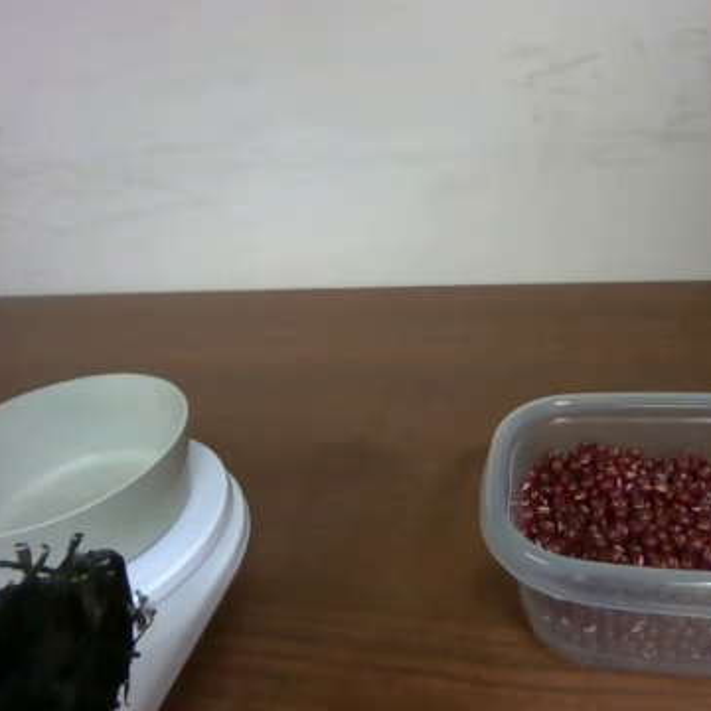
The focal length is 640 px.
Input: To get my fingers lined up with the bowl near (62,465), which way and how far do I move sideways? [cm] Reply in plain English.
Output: Taken left-right from the claw, the bowl near (62,465) is located 20.7 cm to the left.
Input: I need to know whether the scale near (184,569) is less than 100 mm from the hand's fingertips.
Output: nope
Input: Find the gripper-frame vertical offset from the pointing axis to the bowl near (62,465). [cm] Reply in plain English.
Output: The gripper's vertical error to the bowl near (62,465), expressed in its own frame, is 12.3 cm down.
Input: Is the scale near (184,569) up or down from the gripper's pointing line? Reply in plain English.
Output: For pointing at the scale near (184,569), the required vertical shift in the end effector's frame is down.
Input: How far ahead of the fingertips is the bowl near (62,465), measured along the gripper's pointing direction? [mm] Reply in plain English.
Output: Only counting the approach direction, the bowl near (62,465) is forward of the fingertip plane by 210 mm.
